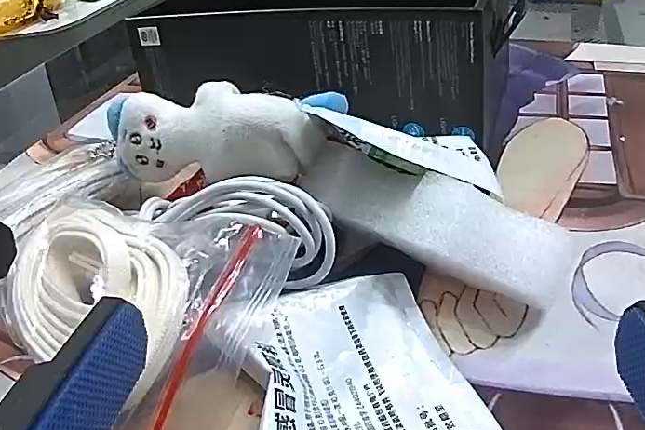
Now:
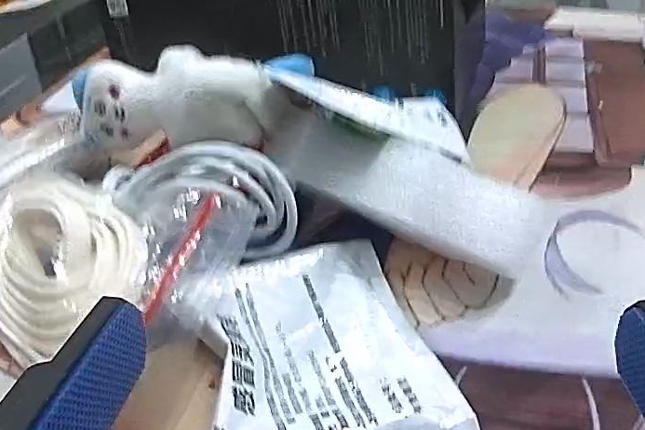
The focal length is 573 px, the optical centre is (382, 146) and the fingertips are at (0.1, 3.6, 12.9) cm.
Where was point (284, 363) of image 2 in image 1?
[323, 390]
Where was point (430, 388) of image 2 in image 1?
[465, 414]
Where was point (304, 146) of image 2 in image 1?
[341, 180]
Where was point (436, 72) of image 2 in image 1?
[466, 107]
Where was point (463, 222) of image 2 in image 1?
[496, 256]
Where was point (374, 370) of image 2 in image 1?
[411, 398]
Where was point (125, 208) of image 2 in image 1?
[164, 238]
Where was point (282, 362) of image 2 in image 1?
[321, 389]
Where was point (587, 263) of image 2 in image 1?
[613, 294]
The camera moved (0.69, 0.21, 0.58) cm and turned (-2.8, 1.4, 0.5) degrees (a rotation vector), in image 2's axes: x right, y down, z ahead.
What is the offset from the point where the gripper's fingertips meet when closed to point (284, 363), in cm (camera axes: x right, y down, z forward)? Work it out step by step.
Same point in image 1: (323, 390)
Lens distortion: too large to triangulate
Estimated depth ≈ 14.3 cm
Right of the camera ≈ -2.6 cm
Down from the camera ≈ 5.8 cm
Offset = (right, down, depth) - fingertips = (-2.6, 5.8, 14.3) - (0.1, 3.6, 12.9) = (-2.7, 2.2, 1.4) cm
Would the fingertips close on that exact spot? no
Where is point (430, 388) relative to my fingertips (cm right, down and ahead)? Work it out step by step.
Same point in image 1: (465, 414)
Lens distortion: too large to triangulate
Estimated depth ≈ 13.4 cm
Right of the camera ≈ 1.2 cm
Down from the camera ≈ 6.1 cm
Offset = (right, down, depth) - fingertips = (1.2, 6.1, 13.4) - (0.1, 3.6, 12.9) = (1.1, 2.5, 0.5) cm
Would the fingertips close on that exact spot? no
